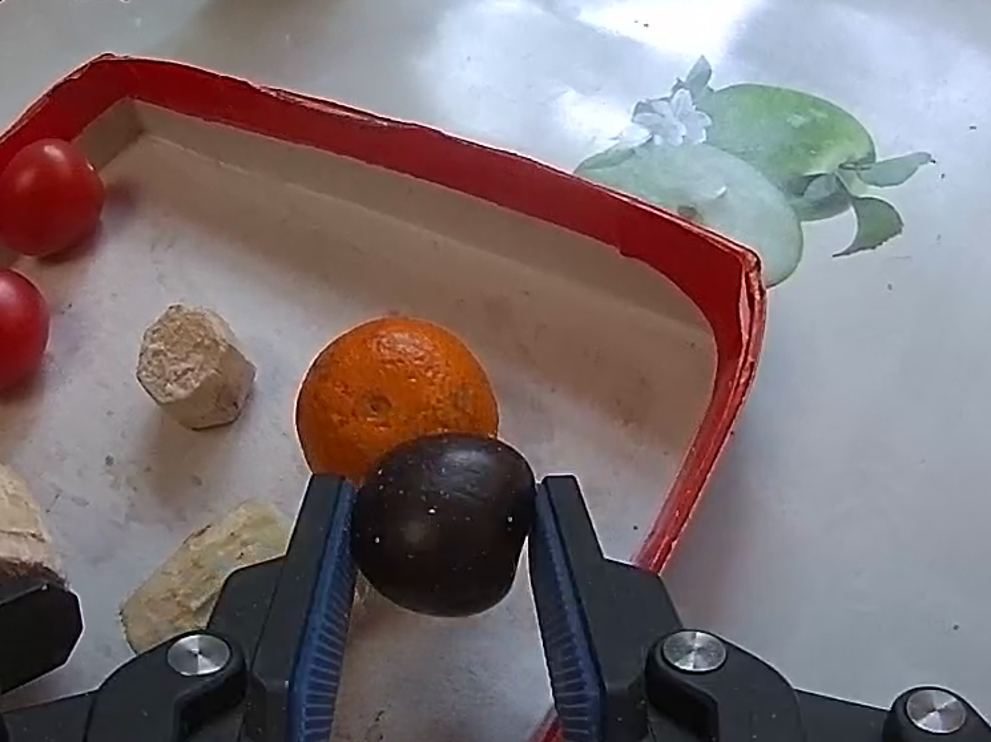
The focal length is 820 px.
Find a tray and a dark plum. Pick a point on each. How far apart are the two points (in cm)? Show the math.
Tray: pixel (293, 216), depth ≈ 21.2 cm
Dark plum: pixel (440, 515), depth ≈ 10.9 cm
Difference across the image ≈ 6.3 cm
Depth difference = 21.2 - 10.9 = 10.3 cm
Total distance = √(difference across the image² + depth difference²) = √(6.3² + 10.3²) = 12.1 cm
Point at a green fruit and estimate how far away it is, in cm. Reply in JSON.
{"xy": [707, 185], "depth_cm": 19.7}
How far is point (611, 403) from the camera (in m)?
0.16
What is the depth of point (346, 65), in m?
0.26
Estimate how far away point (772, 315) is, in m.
0.17
